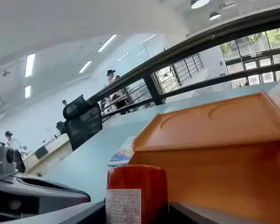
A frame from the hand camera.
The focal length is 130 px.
Is distance camera to the small bottle at (136,217) smaller than 0.04 m? Answer in JSON.
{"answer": false}

Can you tell if the point at (65,124) is more than 0.9 m away from the camera? Answer in JSON.
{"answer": true}

Give me the range from the camera to the point at (174,60). Measure in m. Answer in JSON.
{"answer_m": 0.686}

